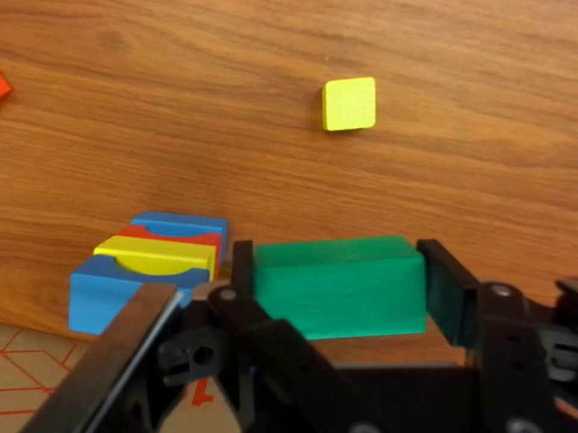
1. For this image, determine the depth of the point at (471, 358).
Estimated at 11.2 centimeters.
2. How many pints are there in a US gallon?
There are eight pints in a US gallon.
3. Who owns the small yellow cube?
I can't tell from the photo who owns it.
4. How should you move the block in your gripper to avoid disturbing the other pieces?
Lift it straight up before moving sideways.
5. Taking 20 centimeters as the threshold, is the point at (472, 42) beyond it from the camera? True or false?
true
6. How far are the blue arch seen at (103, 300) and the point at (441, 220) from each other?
About 22.6 centimeters, straight-line.
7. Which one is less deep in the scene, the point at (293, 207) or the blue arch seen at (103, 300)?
The blue arch seen at (103, 300).
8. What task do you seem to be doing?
I seem to be picking up and moving colored toy blocks on a wooden surface.
